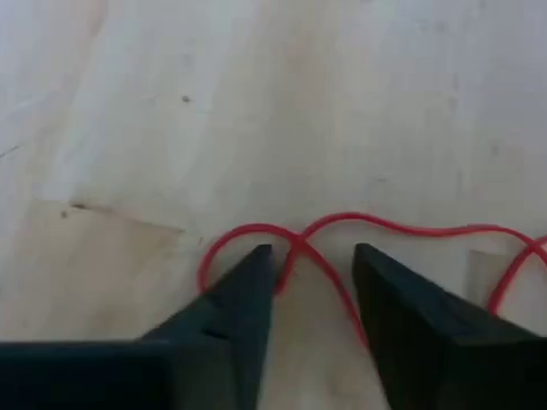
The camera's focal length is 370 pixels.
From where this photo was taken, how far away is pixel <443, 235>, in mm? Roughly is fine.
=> Depth: 98 millimetres.
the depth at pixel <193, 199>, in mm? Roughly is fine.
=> It's 96 millimetres away.
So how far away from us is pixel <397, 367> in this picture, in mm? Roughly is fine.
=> It's roughly 78 millimetres from the lens.
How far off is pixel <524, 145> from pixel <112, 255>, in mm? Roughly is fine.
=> The distance is about 116 millimetres.
